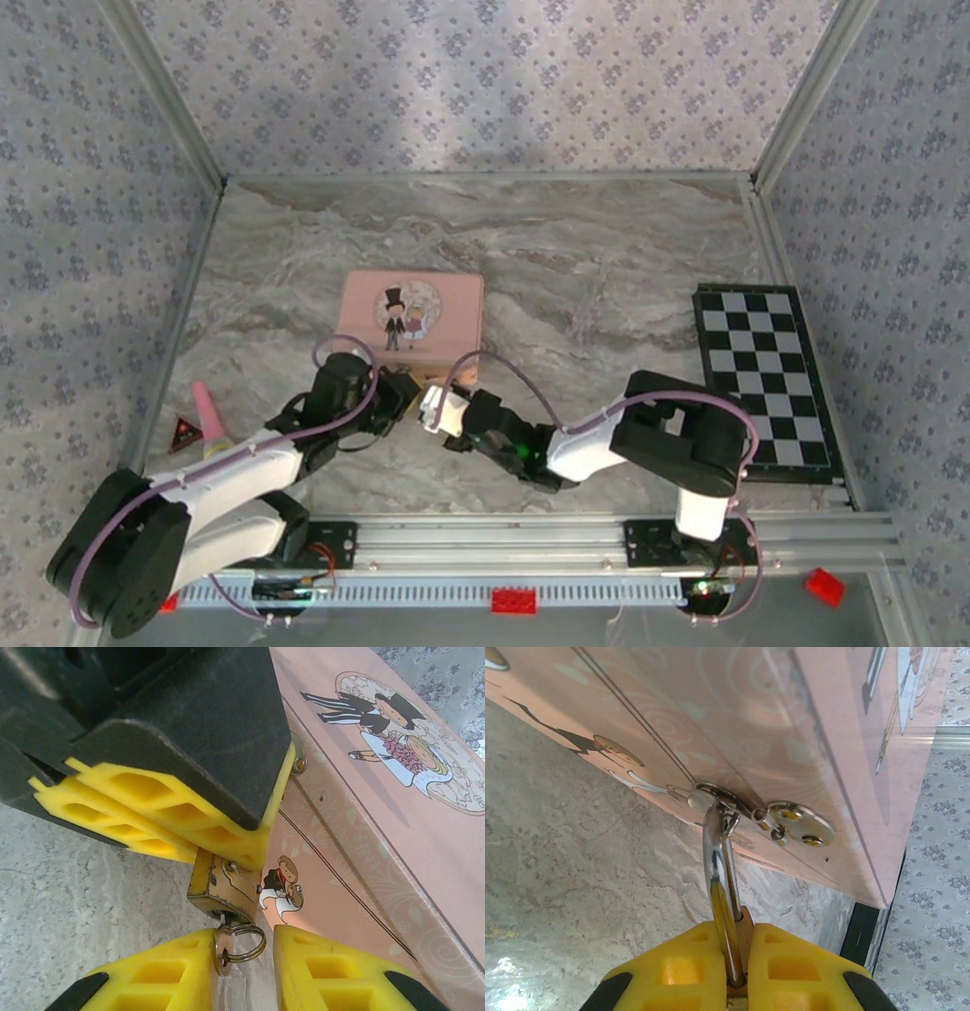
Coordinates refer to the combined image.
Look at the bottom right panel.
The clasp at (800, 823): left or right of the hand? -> right
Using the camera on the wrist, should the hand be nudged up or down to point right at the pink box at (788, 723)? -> up
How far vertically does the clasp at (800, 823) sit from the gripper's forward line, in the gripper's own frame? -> up 1.7 in
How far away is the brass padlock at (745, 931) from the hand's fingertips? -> around 0.5 in
